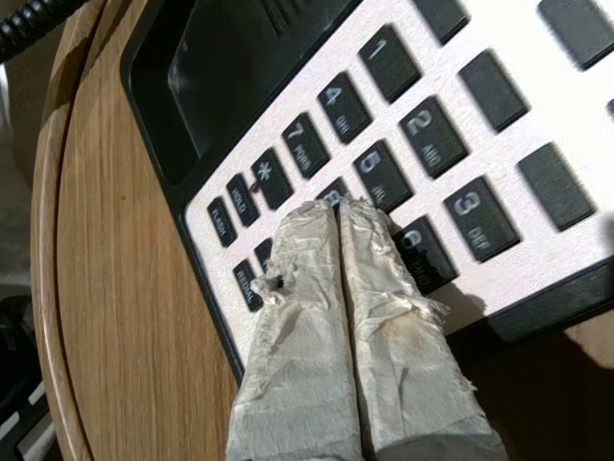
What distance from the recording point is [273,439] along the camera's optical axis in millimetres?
69

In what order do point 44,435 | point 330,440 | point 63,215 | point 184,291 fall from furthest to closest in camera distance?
point 44,435 > point 63,215 > point 184,291 > point 330,440

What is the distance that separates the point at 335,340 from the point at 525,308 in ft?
0.14

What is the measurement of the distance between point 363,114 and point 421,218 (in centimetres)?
2.9

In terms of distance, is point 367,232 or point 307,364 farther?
point 367,232

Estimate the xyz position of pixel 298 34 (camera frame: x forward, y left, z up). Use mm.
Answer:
(136, 3, 51)

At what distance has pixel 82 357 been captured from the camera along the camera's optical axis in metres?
0.28

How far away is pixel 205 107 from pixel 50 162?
15.5 cm

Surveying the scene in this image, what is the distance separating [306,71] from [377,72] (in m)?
0.02

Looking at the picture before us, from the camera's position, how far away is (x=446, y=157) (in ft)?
0.36

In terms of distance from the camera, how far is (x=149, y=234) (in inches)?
9.60

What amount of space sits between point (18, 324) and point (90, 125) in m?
0.33

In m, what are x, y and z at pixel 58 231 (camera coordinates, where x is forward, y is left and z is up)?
(0.296, 0.146, -0.001)

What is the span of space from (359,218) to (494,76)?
0.04 metres

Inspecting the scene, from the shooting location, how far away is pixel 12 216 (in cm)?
50.9

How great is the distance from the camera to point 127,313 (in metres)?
0.25

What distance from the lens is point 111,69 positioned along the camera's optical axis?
26.5 centimetres

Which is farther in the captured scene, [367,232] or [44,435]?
[44,435]

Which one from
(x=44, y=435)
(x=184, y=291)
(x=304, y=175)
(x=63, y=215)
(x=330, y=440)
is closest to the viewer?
(x=330, y=440)

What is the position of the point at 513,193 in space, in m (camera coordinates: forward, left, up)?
(0.101, -0.040, 0.007)

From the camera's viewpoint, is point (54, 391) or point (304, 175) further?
point (54, 391)

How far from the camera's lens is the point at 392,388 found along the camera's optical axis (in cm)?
7.5

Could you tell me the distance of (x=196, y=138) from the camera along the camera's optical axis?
194mm
